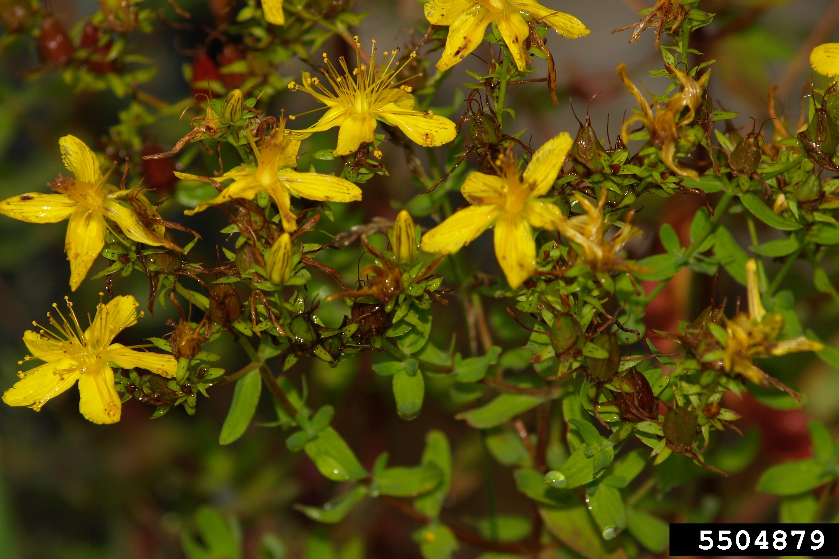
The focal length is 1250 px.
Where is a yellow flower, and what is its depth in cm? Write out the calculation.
Position in the image: (277, 180)
Opposite edges: (176, 174), (359, 188)
Size in pixels = √((359 - 176)² + (188 - 174)²) = 184 px
Actual size ≈ 2.1 cm
Depth = focal length × actual size / size in pixels = 1250 × 2.1 / 184 = 14.3 cm
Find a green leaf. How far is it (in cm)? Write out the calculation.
Position in the image: (501, 409)
Opposite edges: (456, 418), (547, 396)
Size in pixels = √((547 - 456)² + (418 - 396)²) = 94 px
Actual size ≈ 1.2 cm
Depth = focal length × actual size / size in pixels = 1250 × 1.2 / 94 = 16.0 cm
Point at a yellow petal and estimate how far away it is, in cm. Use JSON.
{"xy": [319, 187], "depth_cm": 14.2}
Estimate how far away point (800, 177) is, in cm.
14.7
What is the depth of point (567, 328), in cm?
14.0
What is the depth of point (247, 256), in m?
0.141
